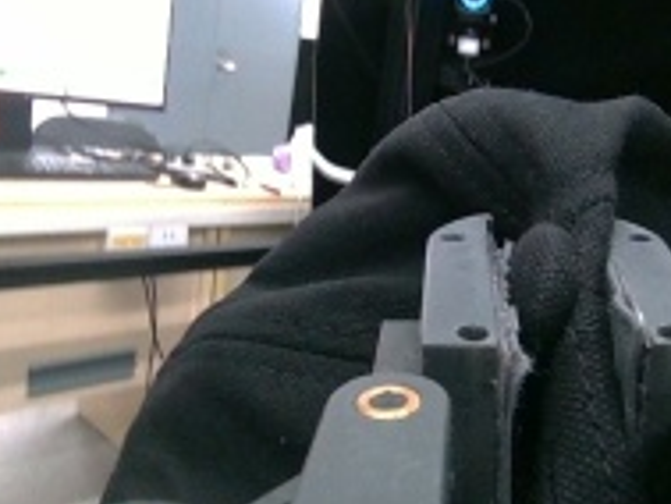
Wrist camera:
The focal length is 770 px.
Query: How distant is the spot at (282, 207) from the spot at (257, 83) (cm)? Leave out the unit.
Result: 355
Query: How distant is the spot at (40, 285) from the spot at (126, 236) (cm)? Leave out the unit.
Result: 32
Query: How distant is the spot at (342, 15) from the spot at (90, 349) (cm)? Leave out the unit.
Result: 84
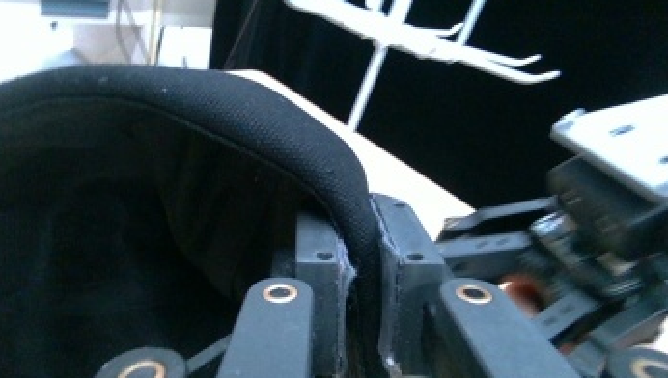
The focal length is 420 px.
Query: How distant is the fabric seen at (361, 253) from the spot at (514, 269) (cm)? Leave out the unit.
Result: 15
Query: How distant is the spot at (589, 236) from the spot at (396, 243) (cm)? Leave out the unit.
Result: 15
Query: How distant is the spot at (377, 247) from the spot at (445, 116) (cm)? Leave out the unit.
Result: 112
